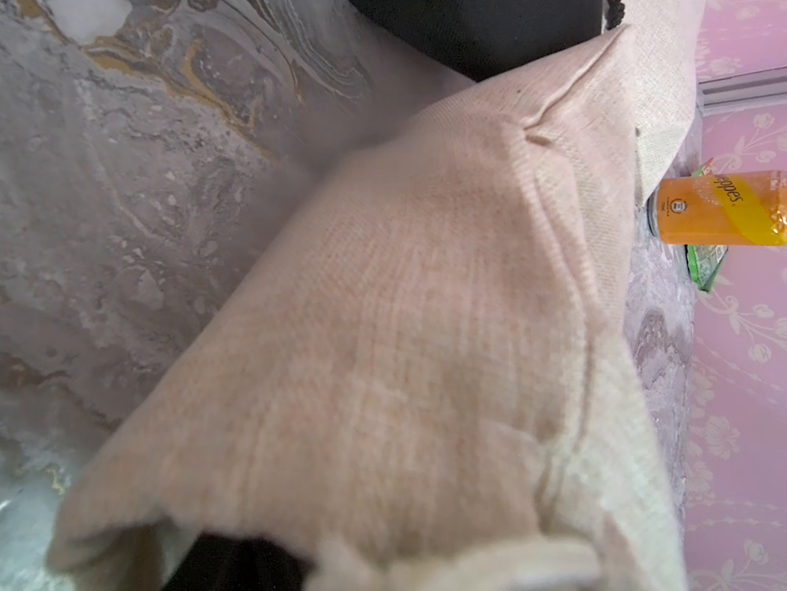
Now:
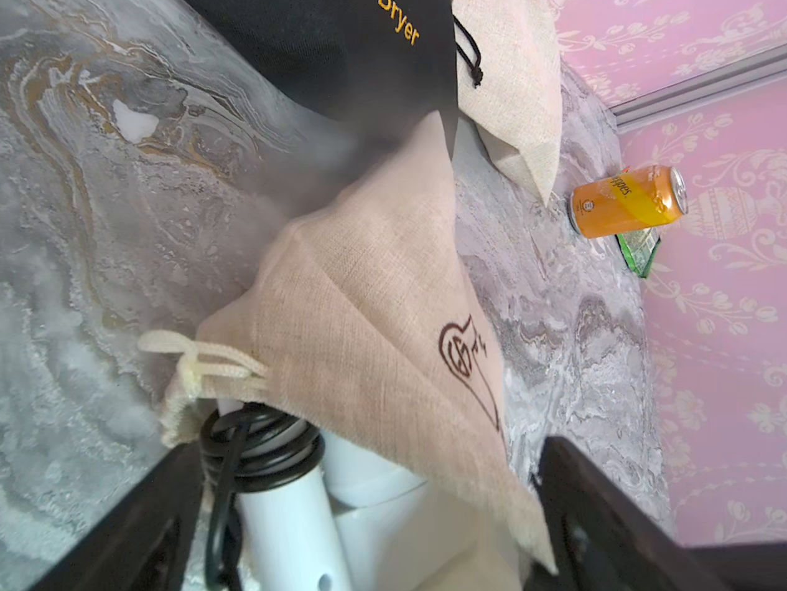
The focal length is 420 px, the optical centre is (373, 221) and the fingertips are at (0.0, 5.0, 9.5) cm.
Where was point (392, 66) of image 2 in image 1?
out of view
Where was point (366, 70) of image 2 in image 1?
out of view
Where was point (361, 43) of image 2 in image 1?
out of view
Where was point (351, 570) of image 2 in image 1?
out of view
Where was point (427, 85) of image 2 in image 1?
[566, 15]
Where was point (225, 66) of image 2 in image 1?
out of view
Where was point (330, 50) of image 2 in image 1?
out of view
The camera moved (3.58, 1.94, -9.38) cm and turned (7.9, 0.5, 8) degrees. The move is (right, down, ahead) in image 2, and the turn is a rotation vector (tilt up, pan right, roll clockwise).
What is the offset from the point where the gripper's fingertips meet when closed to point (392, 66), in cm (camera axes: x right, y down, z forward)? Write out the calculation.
In image 1: out of view, so can't triangulate
Depth ≈ 26.5 cm
Right of the camera ≈ 1.2 cm
Down from the camera ≈ -9.1 cm
From the fingertips = (right, down, depth) - fingertips = (1.2, -9.1, 26.5) - (0.0, 5.0, 9.5) = (1.2, -14.1, 17.0) cm
Is that point where the fingertips would close? no
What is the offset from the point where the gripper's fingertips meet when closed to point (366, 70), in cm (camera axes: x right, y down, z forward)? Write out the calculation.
In image 1: out of view, so can't triangulate
Depth ≈ 24.8 cm
Right of the camera ≈ -0.4 cm
Down from the camera ≈ -8.3 cm
From the fingertips = (right, down, depth) - fingertips = (-0.4, -8.3, 24.8) - (0.0, 5.0, 9.5) = (-0.4, -13.3, 15.3) cm
Is that point where the fingertips would close? no
